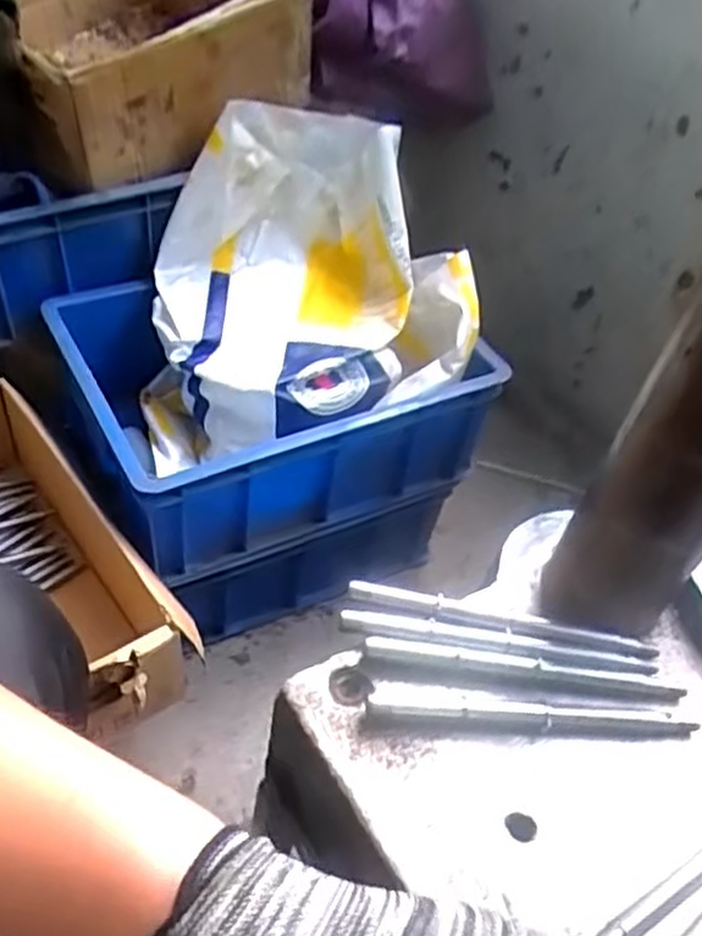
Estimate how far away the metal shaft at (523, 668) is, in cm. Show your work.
Edge pixels: (364, 651), (685, 691)
True span ≈ 16.5 cm
Span in pixels = √((685 − 364)² + (691 − 651)²) = 323 px
Focal length ≈ 840 px
Distance from the camera = focal length × true span / span in pixels = 840 × 16.5 / 323 = 42.9 cm
